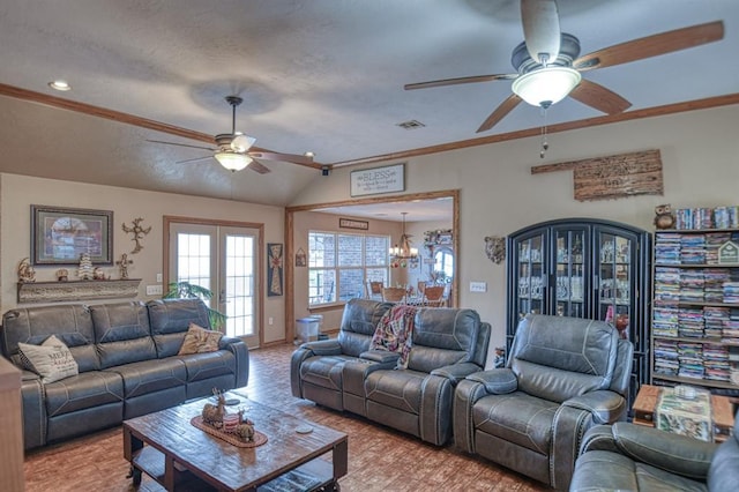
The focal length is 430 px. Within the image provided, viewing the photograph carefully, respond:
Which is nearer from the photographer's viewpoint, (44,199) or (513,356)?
(513,356)

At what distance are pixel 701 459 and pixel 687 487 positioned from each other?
17cm

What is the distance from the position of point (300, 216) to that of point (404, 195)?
268cm

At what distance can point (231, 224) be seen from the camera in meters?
6.92

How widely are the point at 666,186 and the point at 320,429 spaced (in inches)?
151

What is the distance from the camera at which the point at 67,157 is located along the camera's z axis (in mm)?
4785

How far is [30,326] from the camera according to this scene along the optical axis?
3789mm

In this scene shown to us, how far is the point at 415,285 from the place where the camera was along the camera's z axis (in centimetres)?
1145

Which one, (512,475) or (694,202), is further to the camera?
(694,202)

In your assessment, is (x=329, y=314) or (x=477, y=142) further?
(x=329, y=314)

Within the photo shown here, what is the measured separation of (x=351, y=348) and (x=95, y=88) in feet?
11.2

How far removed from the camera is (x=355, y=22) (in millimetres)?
2570

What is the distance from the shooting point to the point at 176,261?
6.23 m

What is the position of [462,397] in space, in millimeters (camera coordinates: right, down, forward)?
(704, 1149, 3234)

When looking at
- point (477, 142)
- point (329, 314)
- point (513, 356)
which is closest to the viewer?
point (513, 356)

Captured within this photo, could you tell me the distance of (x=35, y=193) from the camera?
193 inches

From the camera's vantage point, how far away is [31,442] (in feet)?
10.7

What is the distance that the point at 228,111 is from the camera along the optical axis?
4219 millimetres

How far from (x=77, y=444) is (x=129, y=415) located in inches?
16.2

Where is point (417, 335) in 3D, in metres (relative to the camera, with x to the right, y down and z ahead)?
(0.47, 0.88, 4.21)

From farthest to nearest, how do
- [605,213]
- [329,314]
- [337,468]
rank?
[329,314], [605,213], [337,468]

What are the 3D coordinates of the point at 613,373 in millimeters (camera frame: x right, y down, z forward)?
(1777, 928, 3109)

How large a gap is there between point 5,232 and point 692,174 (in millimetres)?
7038
